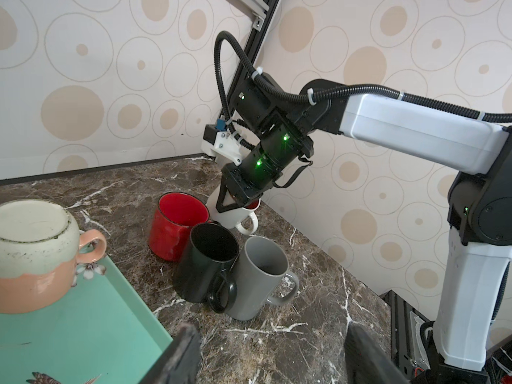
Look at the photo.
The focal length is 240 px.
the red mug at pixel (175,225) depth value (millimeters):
384
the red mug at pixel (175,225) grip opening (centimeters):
6.2
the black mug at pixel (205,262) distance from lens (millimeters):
351
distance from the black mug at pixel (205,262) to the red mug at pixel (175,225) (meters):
0.080
